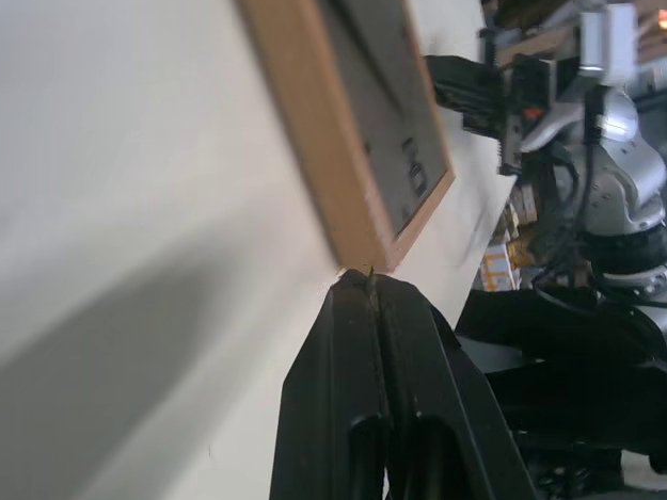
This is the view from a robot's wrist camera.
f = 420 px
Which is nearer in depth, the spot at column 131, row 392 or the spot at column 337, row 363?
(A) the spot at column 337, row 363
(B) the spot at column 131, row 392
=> A
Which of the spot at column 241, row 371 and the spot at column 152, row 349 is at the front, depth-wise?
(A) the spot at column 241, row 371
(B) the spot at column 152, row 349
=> B
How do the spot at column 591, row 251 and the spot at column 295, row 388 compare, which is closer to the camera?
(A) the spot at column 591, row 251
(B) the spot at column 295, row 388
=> B
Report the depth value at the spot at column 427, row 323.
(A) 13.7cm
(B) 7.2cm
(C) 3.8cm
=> B
